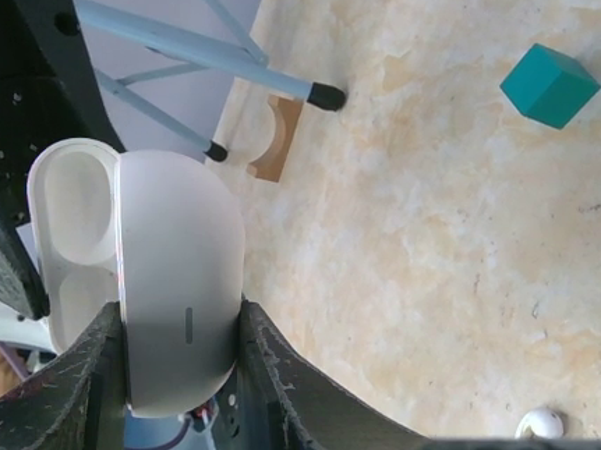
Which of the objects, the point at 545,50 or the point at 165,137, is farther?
the point at 165,137

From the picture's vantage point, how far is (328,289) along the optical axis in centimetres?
45.3

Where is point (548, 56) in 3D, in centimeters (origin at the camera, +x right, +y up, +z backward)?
(10.8, 7.5, -28.7)

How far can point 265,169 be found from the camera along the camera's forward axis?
1.864 ft

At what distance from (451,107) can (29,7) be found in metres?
0.26

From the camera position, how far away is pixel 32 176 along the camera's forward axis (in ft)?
0.41

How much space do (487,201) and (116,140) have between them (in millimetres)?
226

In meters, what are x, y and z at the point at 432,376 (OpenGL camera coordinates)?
(0.070, -0.083, -0.342)

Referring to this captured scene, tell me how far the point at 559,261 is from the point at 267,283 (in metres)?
0.29

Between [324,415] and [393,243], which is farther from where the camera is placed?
[393,243]

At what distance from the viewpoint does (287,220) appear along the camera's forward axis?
531mm

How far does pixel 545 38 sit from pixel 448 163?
8.1cm

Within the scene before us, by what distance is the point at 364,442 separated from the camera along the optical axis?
7.1 cm

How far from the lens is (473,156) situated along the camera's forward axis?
0.35m

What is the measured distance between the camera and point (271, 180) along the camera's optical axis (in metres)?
0.57

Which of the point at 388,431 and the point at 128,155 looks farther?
the point at 128,155

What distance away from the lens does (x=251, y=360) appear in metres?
0.11

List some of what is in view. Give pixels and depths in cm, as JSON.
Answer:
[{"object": "open lid", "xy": [71, 206], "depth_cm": 12.8}]
